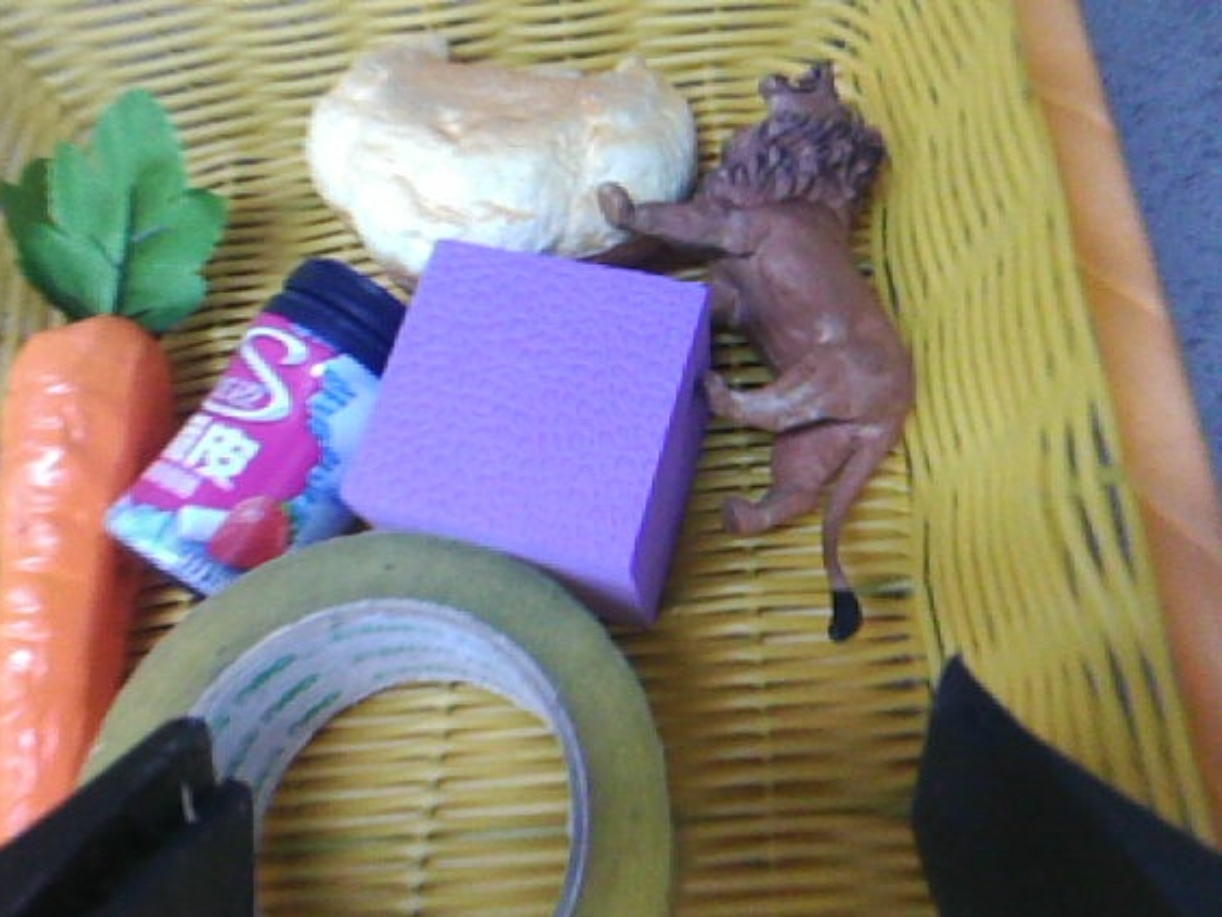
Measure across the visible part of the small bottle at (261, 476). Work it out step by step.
Actual span ≈ 7.8 cm
Opposite edges: (181, 582), (397, 300)
Span in the image = √((397 − 181)² + (582 − 300)²) = 355 px
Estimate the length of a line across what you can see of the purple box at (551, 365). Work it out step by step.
Actual span ≈ 6.1 cm
Opposite edges: (499, 549), (581, 263)
Span in the image = √((581 − 499)² + (549 − 263)²) = 298 px
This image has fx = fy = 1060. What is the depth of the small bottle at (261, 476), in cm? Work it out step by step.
Distance from the camera = focal length × actual span / span in the image = 1060 × 7.8 / 355 = 23.3 cm
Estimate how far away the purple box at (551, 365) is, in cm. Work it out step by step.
Distance from the camera = focal length × actual span / span in the image = 1060 × 6.1 / 298 = 21.7 cm
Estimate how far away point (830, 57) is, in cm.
29.2
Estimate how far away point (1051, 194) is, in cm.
21.0
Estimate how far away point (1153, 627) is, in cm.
17.6
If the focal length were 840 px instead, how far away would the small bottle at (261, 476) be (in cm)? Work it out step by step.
Distance from the camera = focal length × actual span / span in the image = 840 × 7.8 / 355 = 18.5 cm
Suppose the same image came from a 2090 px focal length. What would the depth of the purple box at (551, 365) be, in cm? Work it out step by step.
Distance from the camera = focal length × actual span / span in the image = 2090 × 6.1 / 298 = 42.8 cm
